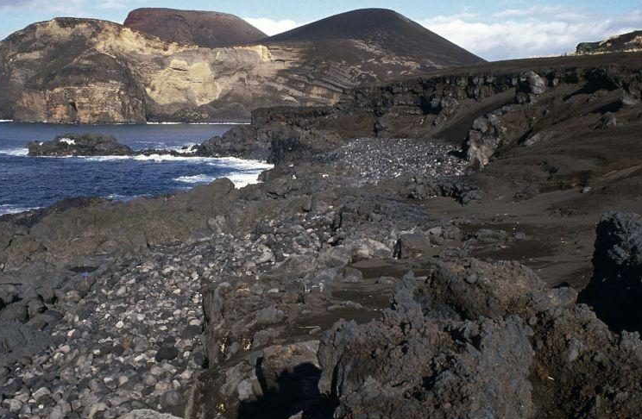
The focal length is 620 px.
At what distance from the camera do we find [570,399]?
319 cm

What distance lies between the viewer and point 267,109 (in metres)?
46.7

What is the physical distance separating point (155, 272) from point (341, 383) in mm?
8640

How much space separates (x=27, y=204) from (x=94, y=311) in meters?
17.7

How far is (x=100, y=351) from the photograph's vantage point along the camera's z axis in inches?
324

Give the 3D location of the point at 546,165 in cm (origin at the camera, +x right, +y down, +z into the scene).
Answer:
(587, -116, 1605)

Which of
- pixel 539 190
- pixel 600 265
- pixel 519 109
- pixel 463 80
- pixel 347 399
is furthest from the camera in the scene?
pixel 463 80

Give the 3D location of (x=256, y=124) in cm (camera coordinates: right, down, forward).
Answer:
(-483, -639, 4633)

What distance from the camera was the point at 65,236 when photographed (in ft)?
49.9

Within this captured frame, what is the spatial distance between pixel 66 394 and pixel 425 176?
568 inches

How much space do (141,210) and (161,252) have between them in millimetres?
2784

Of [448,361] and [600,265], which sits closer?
[448,361]

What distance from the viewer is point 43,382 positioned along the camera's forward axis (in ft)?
24.6

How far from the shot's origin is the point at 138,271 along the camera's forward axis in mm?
11453

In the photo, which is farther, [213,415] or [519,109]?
[519,109]

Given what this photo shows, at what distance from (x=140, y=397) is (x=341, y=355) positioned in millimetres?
4219

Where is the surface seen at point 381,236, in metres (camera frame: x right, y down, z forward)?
(1.17, 0.52, 11.84)

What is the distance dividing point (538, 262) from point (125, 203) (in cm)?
1212

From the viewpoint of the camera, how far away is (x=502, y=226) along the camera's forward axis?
11917mm

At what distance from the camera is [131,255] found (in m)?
13.9

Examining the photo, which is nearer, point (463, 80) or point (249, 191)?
point (249, 191)

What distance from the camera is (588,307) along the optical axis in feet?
13.4

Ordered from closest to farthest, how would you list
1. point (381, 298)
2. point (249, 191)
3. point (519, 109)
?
point (381, 298) → point (249, 191) → point (519, 109)
